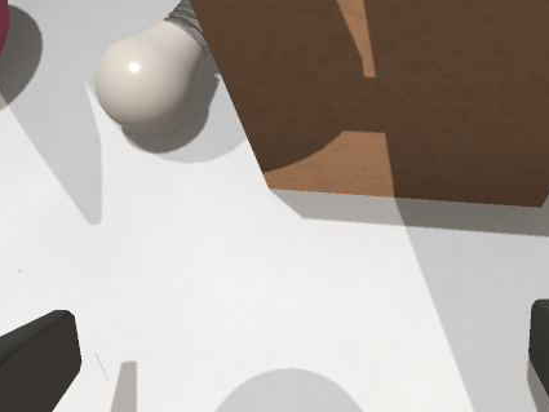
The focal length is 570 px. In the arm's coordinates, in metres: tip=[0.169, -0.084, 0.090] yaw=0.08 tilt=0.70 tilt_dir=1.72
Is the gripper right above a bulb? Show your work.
Bulb: pixel (153, 72)
Going straight down, the gripper lands at: (316, 355)
Offset right in the image ≈ -0.043 m
Offset up in the image ≈ 0.076 m
Image right, in the arm's axes = (cos(yaw), sin(yaw)) = (cos(0.08), sin(0.08)) = (0.997, 0.080)
Image up, in the arm's axes = (-sin(yaw), cos(yaw)) = (-0.080, 0.997)
Move = offset right × image right + offset up × image up = -0.043 × (0.997, 0.080) + 0.076 × (-0.080, 0.997) = (-0.049, 0.072) m
New position = tip + move = (0.169, -0.084) + (-0.049, 0.072) = (0.120, -0.012) m
Distance to move = √((-0.049)² + 0.072²) = 0.087 m
Lined up (within 0.02 m)? 0.087 ≥ 0.02, so no
